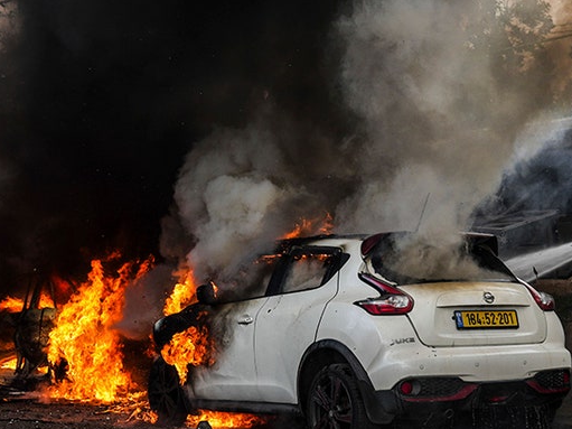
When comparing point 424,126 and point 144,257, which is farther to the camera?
point 144,257

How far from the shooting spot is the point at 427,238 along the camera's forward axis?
7897 millimetres

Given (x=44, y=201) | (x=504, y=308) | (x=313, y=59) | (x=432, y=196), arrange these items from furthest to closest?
(x=44, y=201) → (x=313, y=59) → (x=432, y=196) → (x=504, y=308)

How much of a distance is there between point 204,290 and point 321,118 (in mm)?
2541

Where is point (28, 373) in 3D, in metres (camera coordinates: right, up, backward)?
(-2.92, -1.80, -12.22)

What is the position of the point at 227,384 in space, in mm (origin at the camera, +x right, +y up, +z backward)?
(-460, -1343, -8510)

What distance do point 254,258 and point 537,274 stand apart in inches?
125

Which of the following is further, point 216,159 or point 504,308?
point 216,159

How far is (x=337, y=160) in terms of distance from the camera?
32.6 ft

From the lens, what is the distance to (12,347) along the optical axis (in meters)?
13.4

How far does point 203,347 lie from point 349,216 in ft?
5.72

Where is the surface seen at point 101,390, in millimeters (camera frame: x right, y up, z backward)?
(-1930, -1835, -11260)

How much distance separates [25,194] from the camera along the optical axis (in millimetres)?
14008

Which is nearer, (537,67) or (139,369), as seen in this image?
(537,67)

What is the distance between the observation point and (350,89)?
32.2 ft

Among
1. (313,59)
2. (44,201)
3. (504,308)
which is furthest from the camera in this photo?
(44,201)

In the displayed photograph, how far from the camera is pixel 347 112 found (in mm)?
9915

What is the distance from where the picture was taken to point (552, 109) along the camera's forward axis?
9652 mm

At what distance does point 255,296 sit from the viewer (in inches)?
333

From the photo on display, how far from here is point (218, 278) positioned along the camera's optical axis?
9159mm

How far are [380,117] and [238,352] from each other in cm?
253

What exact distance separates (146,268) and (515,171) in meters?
4.20

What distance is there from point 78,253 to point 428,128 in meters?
5.25
